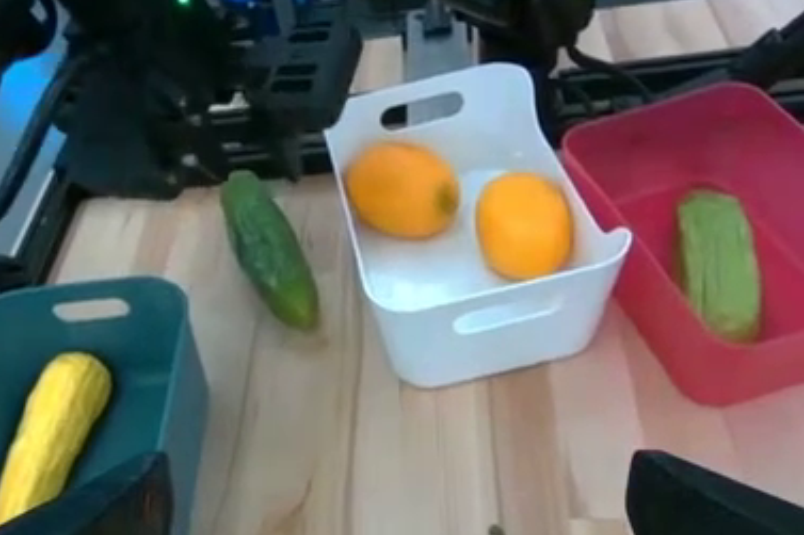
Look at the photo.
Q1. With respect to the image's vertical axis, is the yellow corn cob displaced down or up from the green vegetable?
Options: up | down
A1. down

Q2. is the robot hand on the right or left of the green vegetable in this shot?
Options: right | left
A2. left

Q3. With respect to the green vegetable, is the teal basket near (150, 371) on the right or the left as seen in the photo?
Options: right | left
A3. left

